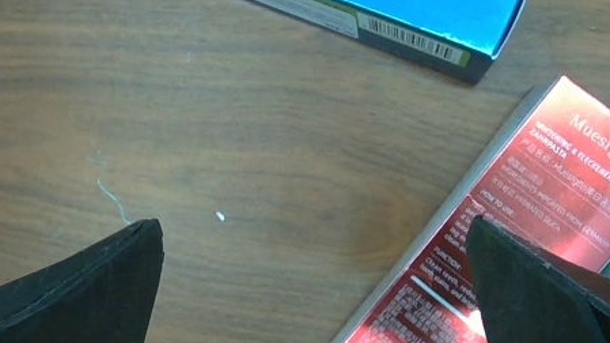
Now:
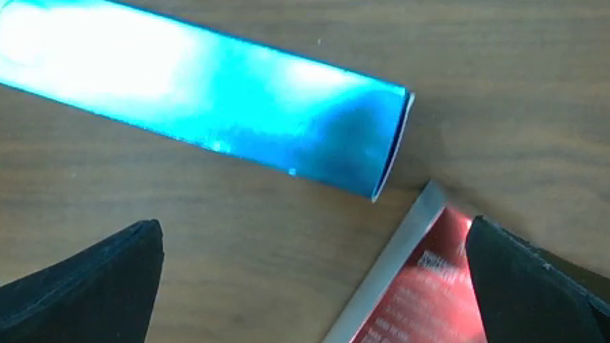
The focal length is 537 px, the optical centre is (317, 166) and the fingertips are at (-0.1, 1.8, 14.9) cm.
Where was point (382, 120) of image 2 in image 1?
out of view
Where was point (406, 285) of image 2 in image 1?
[516, 155]
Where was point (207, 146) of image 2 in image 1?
out of view
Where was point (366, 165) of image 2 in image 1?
[488, 22]
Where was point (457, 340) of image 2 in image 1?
[564, 219]
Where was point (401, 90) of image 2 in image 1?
out of view
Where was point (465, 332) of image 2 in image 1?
[573, 210]
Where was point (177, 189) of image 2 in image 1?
[283, 80]
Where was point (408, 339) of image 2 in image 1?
[513, 213]
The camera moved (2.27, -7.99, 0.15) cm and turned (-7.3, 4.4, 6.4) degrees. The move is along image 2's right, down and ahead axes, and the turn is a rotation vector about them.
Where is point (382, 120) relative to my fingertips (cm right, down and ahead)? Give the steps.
In image 1: out of view, so can't triangulate
Depth ≈ 18.1 cm
Right of the camera = (x - centre x) * depth / focal length = (382 - 317) * 18.1 / 537 = 2.2 cm
Down from the camera = (y - centre y) * depth / focal length = (120 - 166) * 18.1 / 537 = -1.6 cm
Offset = (right, down, depth) - fingertips = (2.2, -1.6, 18.1) - (-0.1, 1.8, 14.9) = (2.3, -3.4, 3.2) cm
Would closing now pinch that exact spot? no
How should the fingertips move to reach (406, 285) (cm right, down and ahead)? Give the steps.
In image 1: (516, 155)
Lens distortion: small
Without the rotation = (516, 155) rotated by (7.3, -4.4, -6.4) degrees = (466, 68)
Shift in y = 68 - 285 = -217 px
Pixels from centre = 68 - 166 = -98 px
Depth = (focal length * move down - pixels from centre * move ahead) / shift = (537 * (-7.99) - (-98) * 0.15) / (-217) = (-4290.63 - (-14.7)) / (-217) = -4275.93 / (-217) = 19.7 cm
Right of the camera = (x - centre x) * depth / focal length = (406 - 317) * 19.7 / 537 = 3.3 cm
Down from the camera = (y - centre y) * depth / focal length = (285 - 166) * 19.7 / 537 = 4.4 cm
Offset = (right, down, depth) - fingertips = (3.3, 4.4, 19.7) - (-0.1, 1.8, 14.9) = (3.4, 2.6, 4.8) cm
Would closing now pinch that exact spot? no
